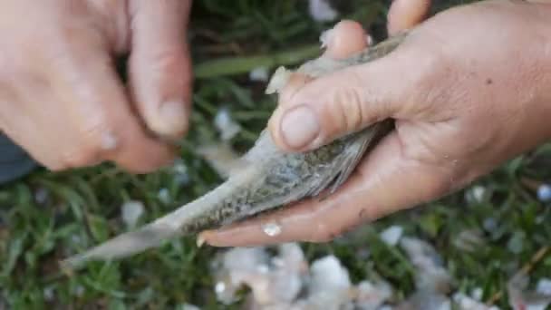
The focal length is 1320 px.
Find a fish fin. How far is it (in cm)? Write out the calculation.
Pixel: (124, 245)
Edges: (61, 265), (177, 228)
Size in pixels = sqrt((177 - 61)^2 + (265 - 228)^2) = 122 px
Physical size ≈ 4.5 cm
Depth = focal length * physical size / size in pixels = 1320 * 4.5 / 122 = 48.7 cm
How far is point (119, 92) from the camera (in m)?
0.50
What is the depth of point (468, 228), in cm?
65.3
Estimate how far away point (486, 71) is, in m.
0.49
